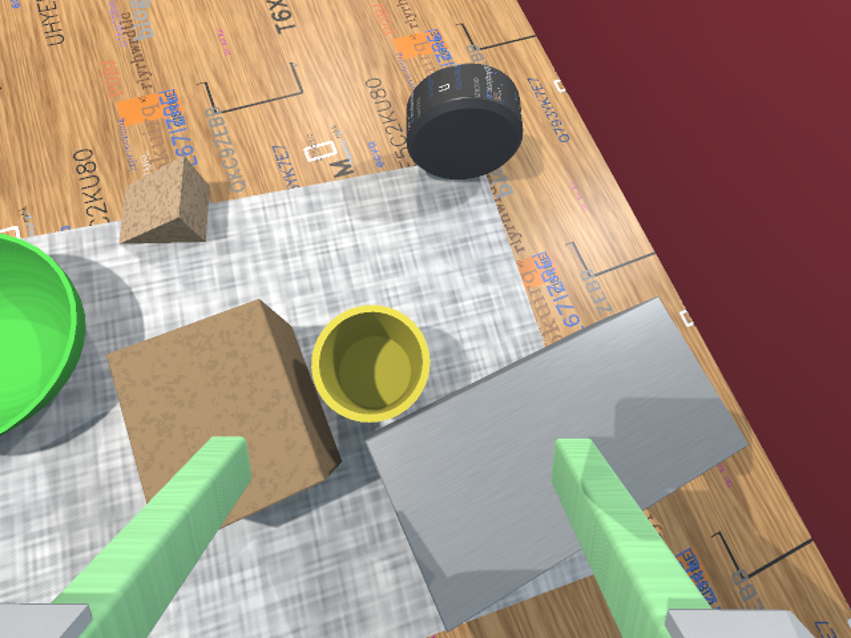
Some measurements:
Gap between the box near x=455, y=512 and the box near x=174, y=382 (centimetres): 2.6
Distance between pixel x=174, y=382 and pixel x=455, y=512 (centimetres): 15.7
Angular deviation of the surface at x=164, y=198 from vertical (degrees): 58
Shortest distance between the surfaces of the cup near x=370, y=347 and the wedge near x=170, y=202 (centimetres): 13.1
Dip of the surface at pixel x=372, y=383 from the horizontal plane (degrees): 0
